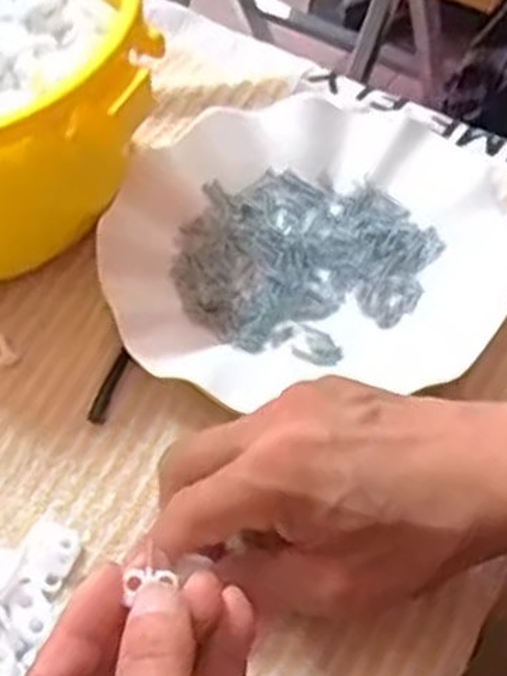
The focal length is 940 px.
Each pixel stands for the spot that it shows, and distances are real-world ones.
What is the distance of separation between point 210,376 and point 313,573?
0.112 m

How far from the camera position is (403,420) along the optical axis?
1.081ft

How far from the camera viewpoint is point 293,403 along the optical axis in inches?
13.05

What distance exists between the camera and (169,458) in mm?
358

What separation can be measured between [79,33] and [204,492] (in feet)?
0.712

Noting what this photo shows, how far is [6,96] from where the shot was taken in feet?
1.294

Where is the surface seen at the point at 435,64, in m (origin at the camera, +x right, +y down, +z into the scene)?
(0.215, -0.321, 1.229)

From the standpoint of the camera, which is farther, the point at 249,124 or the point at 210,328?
the point at 249,124

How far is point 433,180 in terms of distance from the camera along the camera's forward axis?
1.583ft

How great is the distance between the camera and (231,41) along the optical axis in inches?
22.39

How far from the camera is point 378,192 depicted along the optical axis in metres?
0.486

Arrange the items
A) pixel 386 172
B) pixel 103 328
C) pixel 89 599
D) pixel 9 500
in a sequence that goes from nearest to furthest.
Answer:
pixel 89 599 → pixel 9 500 → pixel 103 328 → pixel 386 172

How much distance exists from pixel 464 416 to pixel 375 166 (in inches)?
7.65

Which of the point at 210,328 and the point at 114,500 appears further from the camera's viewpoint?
the point at 210,328

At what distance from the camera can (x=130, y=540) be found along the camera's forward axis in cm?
37.3

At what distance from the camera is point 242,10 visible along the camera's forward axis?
1285 millimetres

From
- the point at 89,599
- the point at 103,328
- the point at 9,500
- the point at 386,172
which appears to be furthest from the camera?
the point at 386,172

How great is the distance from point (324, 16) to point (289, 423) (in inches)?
42.77

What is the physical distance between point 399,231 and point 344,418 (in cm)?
16.8

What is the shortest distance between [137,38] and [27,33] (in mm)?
47

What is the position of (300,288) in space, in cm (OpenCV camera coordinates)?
(2.1, -2.2, 45.1)

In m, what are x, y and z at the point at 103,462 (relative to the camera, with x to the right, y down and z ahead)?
(-0.064, 0.053, 0.397)

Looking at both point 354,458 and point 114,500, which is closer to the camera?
point 354,458
